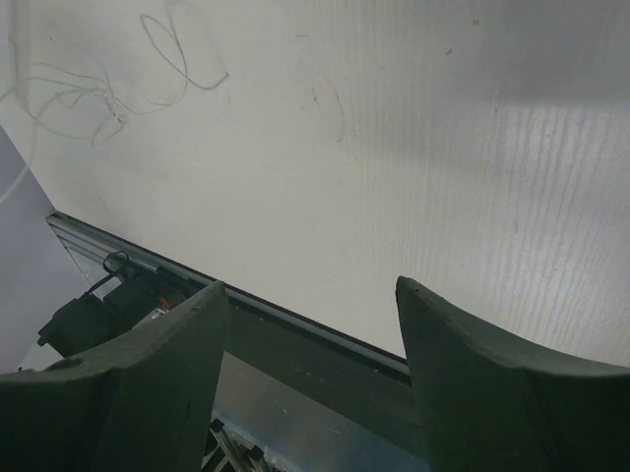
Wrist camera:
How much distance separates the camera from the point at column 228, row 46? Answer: about 25.7 centimeters
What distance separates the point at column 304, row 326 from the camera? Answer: about 41.7 centimeters
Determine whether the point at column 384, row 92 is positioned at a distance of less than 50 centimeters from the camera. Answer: yes
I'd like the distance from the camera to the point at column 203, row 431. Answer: about 11.4 centimeters
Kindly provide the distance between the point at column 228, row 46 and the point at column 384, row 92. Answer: about 11.5 centimeters
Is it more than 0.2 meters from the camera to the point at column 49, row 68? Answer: yes
